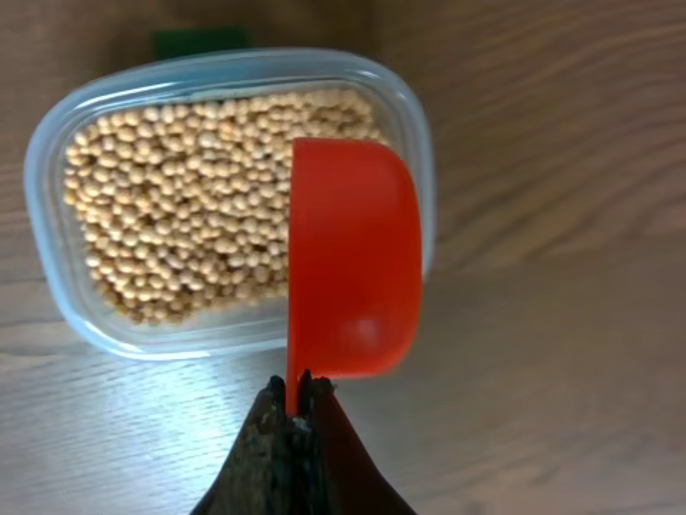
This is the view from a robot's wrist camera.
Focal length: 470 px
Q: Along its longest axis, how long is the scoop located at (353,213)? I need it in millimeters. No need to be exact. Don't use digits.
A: Fifty-four millimetres
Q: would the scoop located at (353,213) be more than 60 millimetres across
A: Nope
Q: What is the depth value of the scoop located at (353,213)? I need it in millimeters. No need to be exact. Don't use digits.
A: Ninety-nine millimetres
